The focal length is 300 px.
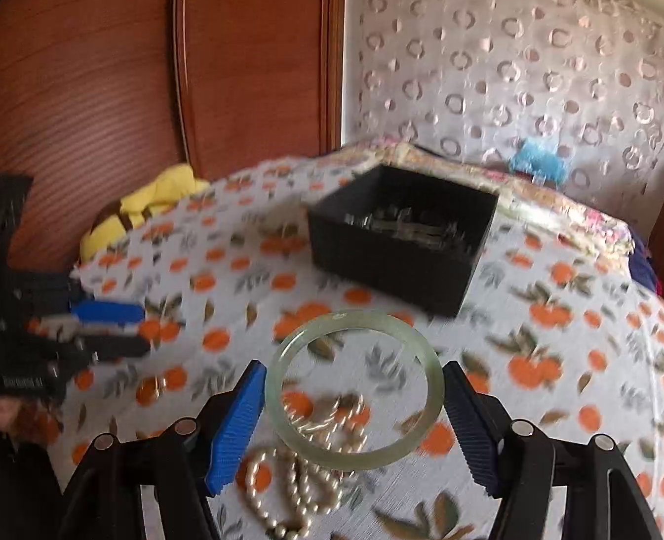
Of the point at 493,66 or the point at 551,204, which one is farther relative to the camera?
the point at 493,66

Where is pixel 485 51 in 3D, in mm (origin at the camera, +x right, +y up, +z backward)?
(929, 1415, -1376)

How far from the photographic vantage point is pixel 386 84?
6.228 feet

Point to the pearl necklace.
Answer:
(301, 485)

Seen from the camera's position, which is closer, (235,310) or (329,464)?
(329,464)

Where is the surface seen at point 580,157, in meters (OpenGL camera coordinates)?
(1.550, 0.759, -1.354)

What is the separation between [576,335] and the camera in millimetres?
184

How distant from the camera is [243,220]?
33.4cm

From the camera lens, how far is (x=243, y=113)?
952 mm

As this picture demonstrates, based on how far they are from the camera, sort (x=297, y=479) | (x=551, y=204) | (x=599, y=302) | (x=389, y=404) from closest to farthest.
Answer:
(x=297, y=479) < (x=389, y=404) < (x=599, y=302) < (x=551, y=204)

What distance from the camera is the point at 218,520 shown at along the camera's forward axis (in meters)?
0.108

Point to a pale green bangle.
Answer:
(353, 394)

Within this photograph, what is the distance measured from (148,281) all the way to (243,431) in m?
0.233

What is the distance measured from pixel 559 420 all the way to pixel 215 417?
19.4cm

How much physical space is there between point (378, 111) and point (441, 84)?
0.537 meters

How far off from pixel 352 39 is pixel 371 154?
1335 mm

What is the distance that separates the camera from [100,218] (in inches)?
20.46

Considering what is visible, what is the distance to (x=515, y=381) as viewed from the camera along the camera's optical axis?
6.40 inches

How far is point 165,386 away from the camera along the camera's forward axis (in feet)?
0.568
